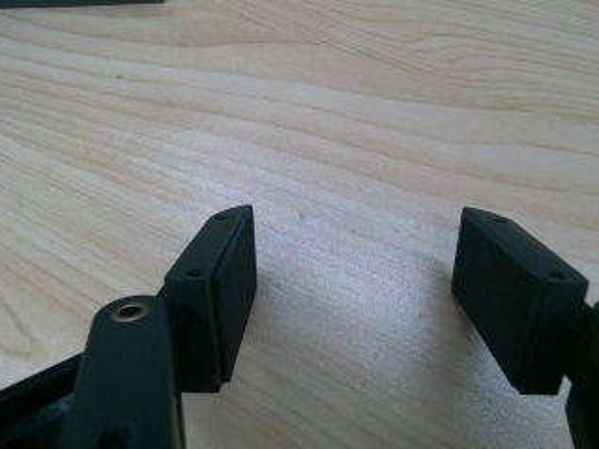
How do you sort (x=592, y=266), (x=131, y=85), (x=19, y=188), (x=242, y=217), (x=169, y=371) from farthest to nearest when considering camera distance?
(x=131, y=85) > (x=19, y=188) > (x=592, y=266) > (x=242, y=217) > (x=169, y=371)

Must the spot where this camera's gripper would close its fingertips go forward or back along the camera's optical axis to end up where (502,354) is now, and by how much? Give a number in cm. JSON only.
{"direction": "back", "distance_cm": 3.7}

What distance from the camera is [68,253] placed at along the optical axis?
0.118 m

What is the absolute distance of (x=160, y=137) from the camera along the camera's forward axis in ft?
0.452

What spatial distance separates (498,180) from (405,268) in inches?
1.73

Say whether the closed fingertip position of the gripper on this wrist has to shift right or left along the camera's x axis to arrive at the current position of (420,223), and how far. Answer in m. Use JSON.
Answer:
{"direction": "right", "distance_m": 0.020}

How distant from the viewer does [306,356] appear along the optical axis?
101mm

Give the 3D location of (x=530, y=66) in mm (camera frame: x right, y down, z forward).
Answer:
(87, -60, 148)

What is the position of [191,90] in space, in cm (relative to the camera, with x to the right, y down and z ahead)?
(-3.8, -4.8, 14.7)

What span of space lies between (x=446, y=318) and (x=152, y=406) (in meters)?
0.080

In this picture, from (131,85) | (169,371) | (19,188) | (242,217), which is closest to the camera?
(169,371)

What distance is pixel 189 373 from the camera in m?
0.071

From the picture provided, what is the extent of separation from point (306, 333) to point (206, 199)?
0.167 ft

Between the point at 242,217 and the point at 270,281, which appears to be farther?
the point at 270,281

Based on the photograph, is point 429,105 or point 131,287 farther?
point 429,105

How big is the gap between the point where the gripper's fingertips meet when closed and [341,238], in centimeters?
0.6

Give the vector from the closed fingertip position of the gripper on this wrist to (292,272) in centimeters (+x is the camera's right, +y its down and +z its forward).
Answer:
(-1.7, 0.7, 0.1)

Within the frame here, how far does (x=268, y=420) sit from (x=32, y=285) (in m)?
0.074

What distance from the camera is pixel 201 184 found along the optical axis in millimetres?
128

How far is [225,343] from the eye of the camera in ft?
0.232

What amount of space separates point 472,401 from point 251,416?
0.053m

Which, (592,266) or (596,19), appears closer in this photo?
(592,266)

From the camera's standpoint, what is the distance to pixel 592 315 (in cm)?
6.3

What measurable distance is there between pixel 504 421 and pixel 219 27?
0.544 ft

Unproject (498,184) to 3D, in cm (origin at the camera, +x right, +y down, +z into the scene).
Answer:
(6.2, -1.3, 12.3)

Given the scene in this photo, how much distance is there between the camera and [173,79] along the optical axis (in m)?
0.151

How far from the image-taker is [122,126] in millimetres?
141
